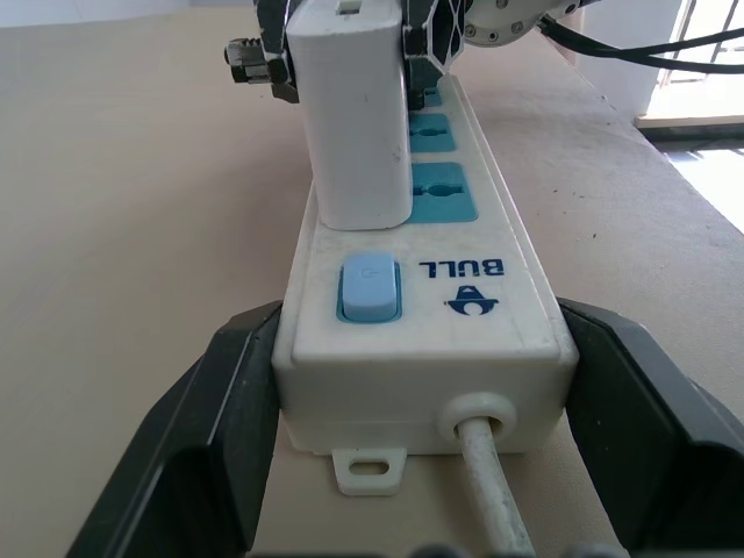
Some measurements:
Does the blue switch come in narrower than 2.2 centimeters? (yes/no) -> yes
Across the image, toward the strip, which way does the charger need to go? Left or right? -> right
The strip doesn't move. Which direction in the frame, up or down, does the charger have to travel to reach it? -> down
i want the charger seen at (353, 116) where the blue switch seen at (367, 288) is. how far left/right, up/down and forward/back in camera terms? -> 0.3 centimeters right, 3.6 centimeters down and 0.4 centimeters back
